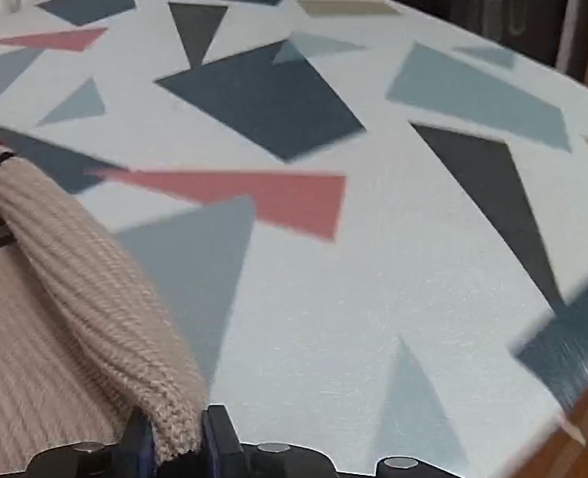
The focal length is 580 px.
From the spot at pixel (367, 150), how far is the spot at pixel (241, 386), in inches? 6.6 in
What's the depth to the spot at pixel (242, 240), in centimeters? 26.6 cm
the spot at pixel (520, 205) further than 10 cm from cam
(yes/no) Yes
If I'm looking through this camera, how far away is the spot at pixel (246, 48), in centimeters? 43.3 cm
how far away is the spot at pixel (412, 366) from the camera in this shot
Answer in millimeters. 215 mm
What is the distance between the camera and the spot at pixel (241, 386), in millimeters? 205 mm
